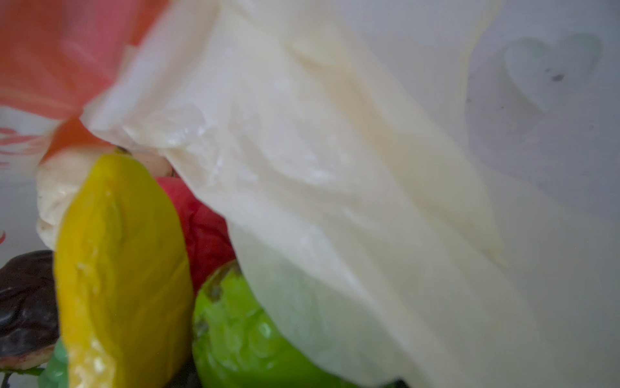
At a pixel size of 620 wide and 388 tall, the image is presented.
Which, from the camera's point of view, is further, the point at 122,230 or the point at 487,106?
the point at 487,106

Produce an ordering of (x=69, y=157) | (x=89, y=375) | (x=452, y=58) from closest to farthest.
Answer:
1. (x=89, y=375)
2. (x=69, y=157)
3. (x=452, y=58)

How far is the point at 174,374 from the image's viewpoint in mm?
72

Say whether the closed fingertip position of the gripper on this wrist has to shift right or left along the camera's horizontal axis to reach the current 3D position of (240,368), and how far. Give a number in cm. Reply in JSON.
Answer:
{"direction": "left", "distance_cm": 1.7}

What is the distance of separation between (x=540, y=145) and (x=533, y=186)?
0.018 metres

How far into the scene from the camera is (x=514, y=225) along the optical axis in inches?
3.91

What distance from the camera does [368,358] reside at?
0.210 feet

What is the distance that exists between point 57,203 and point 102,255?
0.066 metres

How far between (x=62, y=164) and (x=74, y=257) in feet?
0.190

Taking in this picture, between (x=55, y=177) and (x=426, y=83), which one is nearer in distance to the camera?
(x=55, y=177)

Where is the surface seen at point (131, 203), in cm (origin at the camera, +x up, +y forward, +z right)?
(0.1, 7.0, -5.5)

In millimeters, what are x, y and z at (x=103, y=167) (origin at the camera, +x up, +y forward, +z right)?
(11, 69, -63)

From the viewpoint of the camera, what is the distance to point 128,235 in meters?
0.067

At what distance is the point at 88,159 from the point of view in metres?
0.091

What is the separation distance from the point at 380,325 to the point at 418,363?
17 mm

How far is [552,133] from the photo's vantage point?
0.320 ft

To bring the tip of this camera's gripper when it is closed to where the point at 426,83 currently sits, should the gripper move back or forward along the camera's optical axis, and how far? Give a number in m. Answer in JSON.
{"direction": "forward", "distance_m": 0.021}

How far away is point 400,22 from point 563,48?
0.073m

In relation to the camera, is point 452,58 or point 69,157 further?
point 452,58

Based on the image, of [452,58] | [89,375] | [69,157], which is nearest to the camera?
[89,375]

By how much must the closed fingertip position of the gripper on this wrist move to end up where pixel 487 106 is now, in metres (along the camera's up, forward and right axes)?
(0.096, 0.012, 0.091)

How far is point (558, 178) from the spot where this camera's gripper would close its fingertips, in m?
0.129

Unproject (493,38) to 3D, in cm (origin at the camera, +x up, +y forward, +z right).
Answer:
(7.7, 10.7, 9.3)

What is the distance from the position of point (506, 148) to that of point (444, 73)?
0.046 meters

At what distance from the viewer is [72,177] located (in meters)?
0.094

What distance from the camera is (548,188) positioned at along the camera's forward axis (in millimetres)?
96

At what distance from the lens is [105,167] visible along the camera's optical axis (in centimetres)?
6.9
